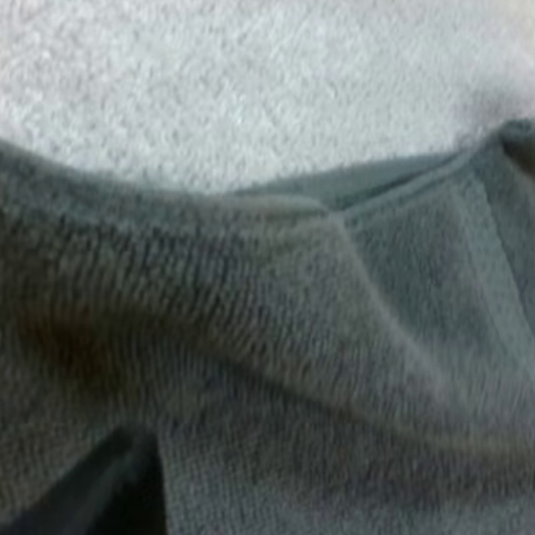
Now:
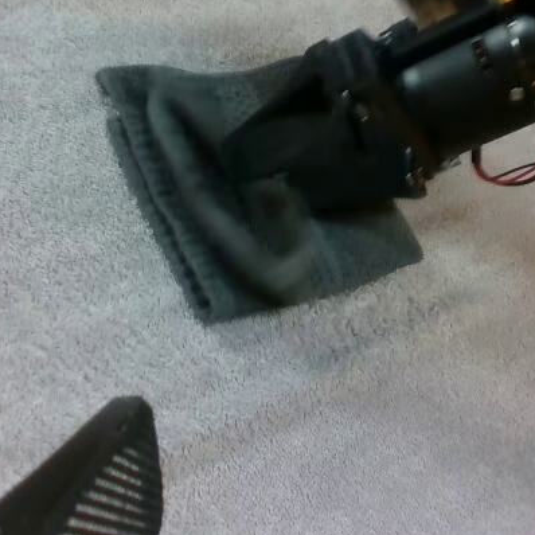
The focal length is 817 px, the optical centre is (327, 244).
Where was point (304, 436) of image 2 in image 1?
out of view
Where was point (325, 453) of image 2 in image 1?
out of view
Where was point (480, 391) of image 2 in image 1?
out of view
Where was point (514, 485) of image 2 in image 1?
out of view
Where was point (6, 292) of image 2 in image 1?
out of view
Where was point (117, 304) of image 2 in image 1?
out of view
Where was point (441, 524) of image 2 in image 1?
out of view
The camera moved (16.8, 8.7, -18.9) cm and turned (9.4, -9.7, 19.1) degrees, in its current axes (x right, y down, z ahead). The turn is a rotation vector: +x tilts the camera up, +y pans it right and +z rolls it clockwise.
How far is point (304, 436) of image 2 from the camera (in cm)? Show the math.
Same point in image 1: out of view, so can't triangulate
Estimated depth ≈ 39.4 cm
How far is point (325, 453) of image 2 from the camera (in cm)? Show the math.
Same point in image 1: out of view, so can't triangulate
Estimated depth ≈ 39.6 cm
